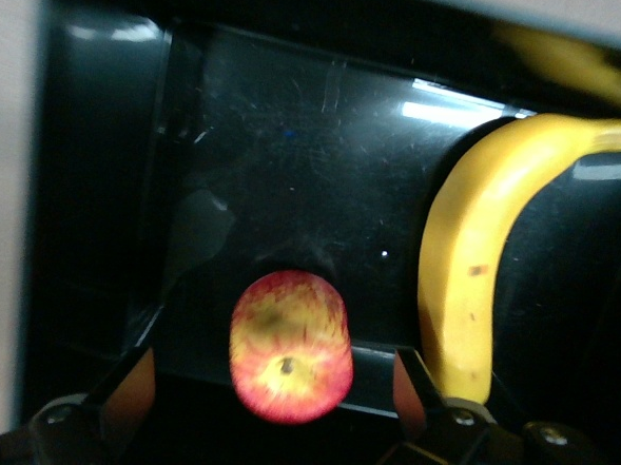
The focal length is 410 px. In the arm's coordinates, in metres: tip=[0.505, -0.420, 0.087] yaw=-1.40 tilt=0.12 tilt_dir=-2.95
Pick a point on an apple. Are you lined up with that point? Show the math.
Apple: pixel (292, 346)
Where the gripper would land: (277, 335)
Error right in the image ≈ 0.006 m
Error up in the image ≈ -0.005 m
Image right, in the arm's axes = (cos(yaw), sin(yaw)) = (cos(-1.40), sin(-1.40)) = (0.170, -0.985)
Image up, in the arm's axes = (-sin(yaw), cos(yaw)) = (0.985, 0.170)
Move = error right × image right + error up × image up = 0.006 × (0.170, -0.985) + (-0.005) × (0.985, 0.170) = (-0.004, -0.007) m
Target = tip + move = (0.505, -0.420) + (-0.004, -0.007) = (0.501, -0.427) m
Distance to move = √((-0.004)² + (-0.007)²) = 0.008 m
Lined up (within 0.02 m)? 0.008 < 0.02, so yes
